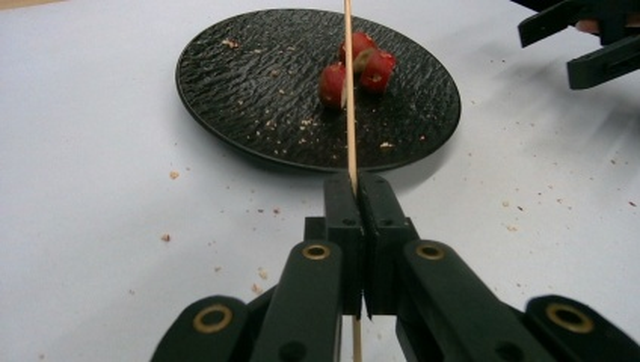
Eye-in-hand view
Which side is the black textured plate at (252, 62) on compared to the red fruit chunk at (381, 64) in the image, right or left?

left

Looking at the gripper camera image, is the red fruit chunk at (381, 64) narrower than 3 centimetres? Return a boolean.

true

